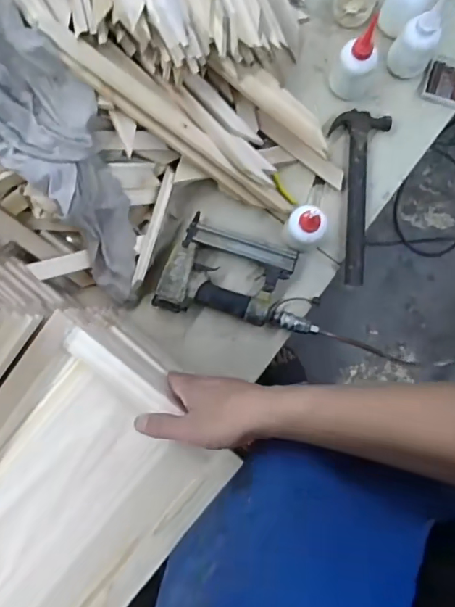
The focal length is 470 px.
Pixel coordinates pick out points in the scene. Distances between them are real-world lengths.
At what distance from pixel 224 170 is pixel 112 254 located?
0.694 feet

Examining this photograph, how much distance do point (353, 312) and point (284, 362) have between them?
243 mm

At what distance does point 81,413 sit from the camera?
534 millimetres

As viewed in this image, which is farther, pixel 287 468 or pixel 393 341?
pixel 393 341

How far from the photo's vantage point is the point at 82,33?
574mm

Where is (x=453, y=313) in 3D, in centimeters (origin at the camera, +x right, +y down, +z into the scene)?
(64.8, 2.4, 135.0)

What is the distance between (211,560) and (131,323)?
0.405 meters

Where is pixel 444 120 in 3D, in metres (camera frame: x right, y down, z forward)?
(0.347, -0.292, 0.706)

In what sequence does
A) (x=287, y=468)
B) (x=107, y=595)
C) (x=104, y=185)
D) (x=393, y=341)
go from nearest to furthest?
(x=287, y=468) < (x=107, y=595) < (x=104, y=185) < (x=393, y=341)

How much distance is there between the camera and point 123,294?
72.9 cm

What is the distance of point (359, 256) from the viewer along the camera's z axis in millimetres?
693

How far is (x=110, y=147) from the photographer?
2.225ft

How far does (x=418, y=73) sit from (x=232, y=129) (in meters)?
0.316

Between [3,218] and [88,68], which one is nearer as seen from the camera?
[88,68]

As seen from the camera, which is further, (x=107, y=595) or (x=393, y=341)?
(x=393, y=341)

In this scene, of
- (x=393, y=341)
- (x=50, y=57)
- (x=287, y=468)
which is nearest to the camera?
(x=287, y=468)

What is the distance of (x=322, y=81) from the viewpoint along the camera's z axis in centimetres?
70.9

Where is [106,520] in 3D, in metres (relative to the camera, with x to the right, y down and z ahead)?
(-0.127, 0.223, 0.533)

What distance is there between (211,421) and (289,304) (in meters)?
0.314

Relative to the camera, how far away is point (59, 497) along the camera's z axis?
535 mm

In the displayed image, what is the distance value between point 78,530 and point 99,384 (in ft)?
0.489

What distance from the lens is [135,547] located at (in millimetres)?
527

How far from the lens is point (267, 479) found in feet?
1.424
